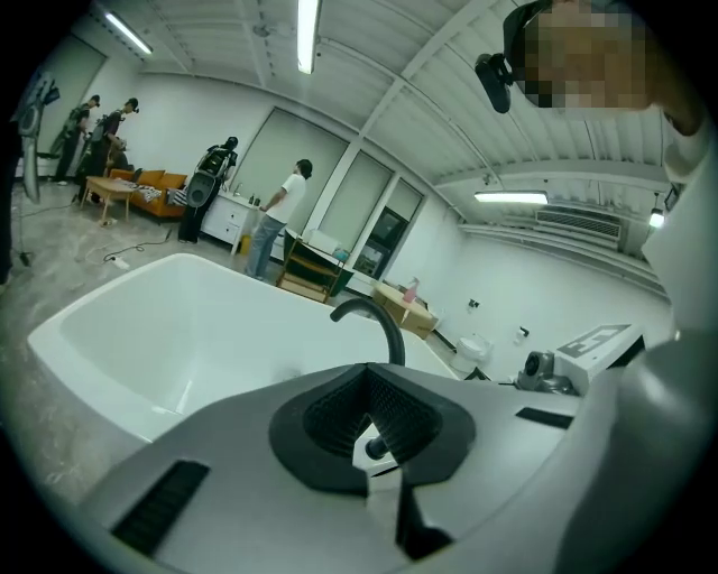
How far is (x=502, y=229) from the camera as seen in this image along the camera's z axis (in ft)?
8.34

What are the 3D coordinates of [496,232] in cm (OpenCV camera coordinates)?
(264.2, -102.7, 271.2)

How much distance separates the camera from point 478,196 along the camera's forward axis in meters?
2.20

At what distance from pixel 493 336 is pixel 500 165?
275.3cm

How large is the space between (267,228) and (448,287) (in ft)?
12.39

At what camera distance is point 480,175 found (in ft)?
6.29

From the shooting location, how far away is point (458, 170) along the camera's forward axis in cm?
230.2

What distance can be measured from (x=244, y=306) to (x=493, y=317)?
3.59 metres

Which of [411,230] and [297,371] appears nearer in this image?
[297,371]

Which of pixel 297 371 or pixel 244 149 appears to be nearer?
pixel 297 371

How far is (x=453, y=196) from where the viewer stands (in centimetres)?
304.4

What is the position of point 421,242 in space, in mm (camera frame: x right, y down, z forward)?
(1287, -908, 3447)

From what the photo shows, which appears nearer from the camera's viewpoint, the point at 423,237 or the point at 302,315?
the point at 302,315

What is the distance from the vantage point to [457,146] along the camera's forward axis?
1.78m

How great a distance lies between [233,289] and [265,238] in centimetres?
124.2

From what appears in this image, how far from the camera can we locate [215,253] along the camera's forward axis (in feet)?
6.03

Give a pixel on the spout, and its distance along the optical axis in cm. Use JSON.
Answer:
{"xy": [390, 324], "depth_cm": 24.8}

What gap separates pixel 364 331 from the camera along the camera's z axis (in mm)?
966
